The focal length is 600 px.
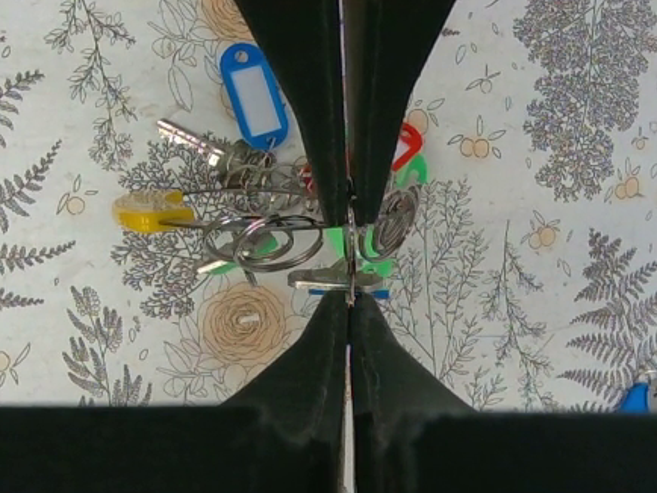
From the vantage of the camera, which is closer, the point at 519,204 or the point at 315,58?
the point at 315,58

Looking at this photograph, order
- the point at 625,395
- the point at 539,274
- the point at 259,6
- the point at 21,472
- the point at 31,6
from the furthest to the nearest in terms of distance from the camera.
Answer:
the point at 625,395 > the point at 539,274 > the point at 31,6 > the point at 259,6 > the point at 21,472

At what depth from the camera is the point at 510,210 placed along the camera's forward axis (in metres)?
0.305

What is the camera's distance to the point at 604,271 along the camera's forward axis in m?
0.322

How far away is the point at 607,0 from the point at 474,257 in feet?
0.514

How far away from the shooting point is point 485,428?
0.033 m

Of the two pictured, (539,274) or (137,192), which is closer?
(137,192)

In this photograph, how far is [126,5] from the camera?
0.253m

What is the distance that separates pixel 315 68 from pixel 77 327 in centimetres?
20.5

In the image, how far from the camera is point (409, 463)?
3.5cm

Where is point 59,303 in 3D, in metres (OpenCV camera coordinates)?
(-0.115, 0.024, 0.259)

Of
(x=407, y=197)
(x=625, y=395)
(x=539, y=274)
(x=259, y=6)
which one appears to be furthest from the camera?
(x=625, y=395)

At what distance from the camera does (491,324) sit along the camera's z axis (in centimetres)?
30.8

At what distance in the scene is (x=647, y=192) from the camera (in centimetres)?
32.4

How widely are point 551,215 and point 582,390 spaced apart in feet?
0.331

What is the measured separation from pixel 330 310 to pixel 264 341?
0.160 metres

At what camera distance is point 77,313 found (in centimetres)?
26.1

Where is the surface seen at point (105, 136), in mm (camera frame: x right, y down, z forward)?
(-96, -47, 256)

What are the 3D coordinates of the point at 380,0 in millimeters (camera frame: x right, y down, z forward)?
(8, -37, 87)

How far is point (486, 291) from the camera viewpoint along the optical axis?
1.004 feet

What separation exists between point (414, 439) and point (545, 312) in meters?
0.304

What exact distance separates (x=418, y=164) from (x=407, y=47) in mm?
196
